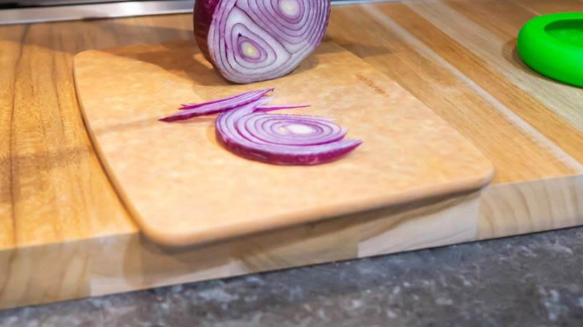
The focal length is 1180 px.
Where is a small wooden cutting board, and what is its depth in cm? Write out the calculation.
Location: (246, 188)
Opposite edges: (89, 132), (490, 163)
Span in pixels = √((490 − 89)² + (163 − 132)²) = 402 px
Real span ≈ 20.9 cm
Distance from the camera = focal length × real span / span in pixels = 1180 × 20.9 / 402 = 61.3 cm
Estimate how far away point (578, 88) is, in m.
0.714
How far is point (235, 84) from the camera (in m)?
0.703
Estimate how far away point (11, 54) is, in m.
0.756
